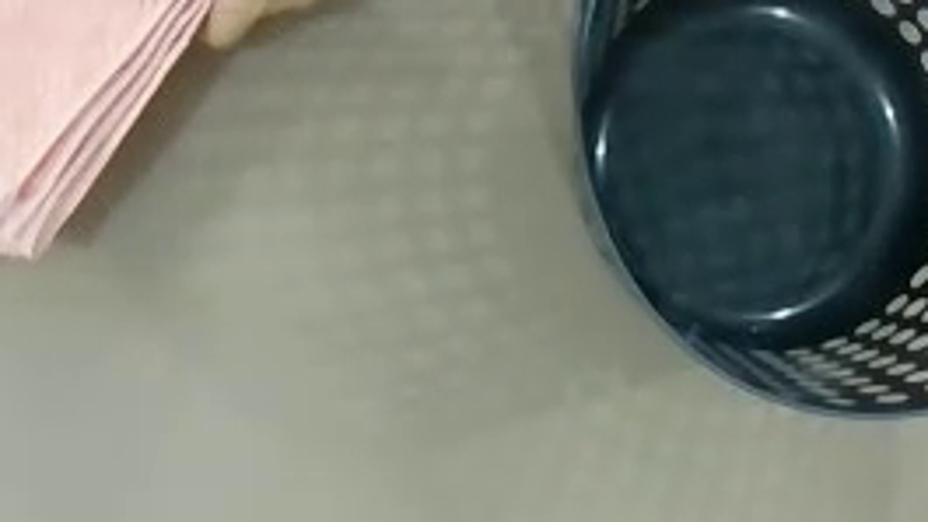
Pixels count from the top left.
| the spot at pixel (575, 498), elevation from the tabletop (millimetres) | 0 |
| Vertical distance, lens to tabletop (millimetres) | 662 |
